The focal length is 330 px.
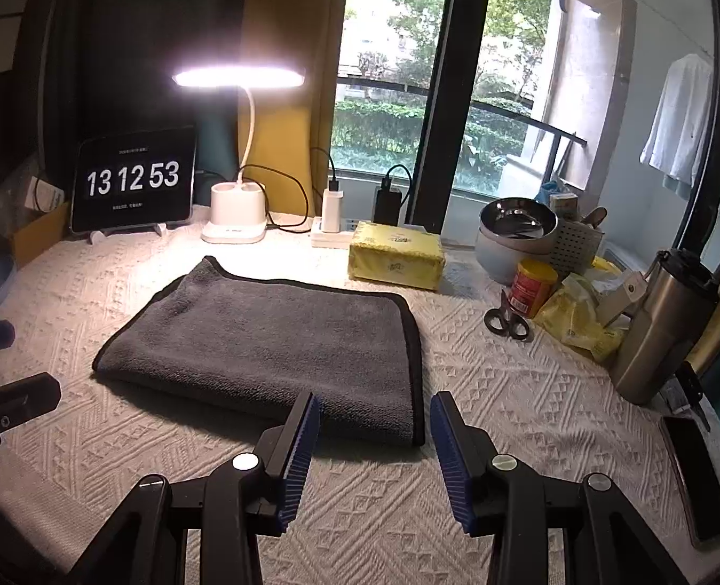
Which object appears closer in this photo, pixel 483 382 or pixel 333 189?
pixel 483 382

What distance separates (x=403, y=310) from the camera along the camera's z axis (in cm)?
35.0

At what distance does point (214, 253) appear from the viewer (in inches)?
17.76

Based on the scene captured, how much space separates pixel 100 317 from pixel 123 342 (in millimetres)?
95

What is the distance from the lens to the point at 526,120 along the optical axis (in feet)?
5.856

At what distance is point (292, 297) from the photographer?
361 millimetres

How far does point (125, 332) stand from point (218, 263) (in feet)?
0.464

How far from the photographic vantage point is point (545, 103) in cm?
202.3

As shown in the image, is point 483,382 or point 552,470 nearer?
point 552,470

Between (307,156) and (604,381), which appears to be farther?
(307,156)

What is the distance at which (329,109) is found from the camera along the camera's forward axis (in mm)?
466

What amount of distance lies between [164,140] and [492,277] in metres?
0.608

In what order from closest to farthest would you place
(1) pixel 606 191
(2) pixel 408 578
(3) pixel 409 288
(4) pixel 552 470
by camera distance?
(2) pixel 408 578 < (4) pixel 552 470 < (3) pixel 409 288 < (1) pixel 606 191

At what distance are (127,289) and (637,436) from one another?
0.610 m

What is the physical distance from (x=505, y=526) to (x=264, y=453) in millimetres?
64

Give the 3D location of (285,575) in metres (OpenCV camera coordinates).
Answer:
(-0.046, 0.161, 0.134)

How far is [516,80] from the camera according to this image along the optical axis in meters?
1.990

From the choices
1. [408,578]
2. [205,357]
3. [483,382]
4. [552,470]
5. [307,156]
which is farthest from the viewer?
[307,156]

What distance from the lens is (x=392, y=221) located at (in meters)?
0.498

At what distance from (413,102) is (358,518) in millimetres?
2123

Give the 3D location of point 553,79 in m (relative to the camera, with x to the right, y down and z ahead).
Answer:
(1.521, -1.757, 1.895)

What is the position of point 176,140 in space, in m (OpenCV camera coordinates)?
(-0.329, -0.275, 0.478)

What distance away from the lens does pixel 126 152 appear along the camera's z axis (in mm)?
445
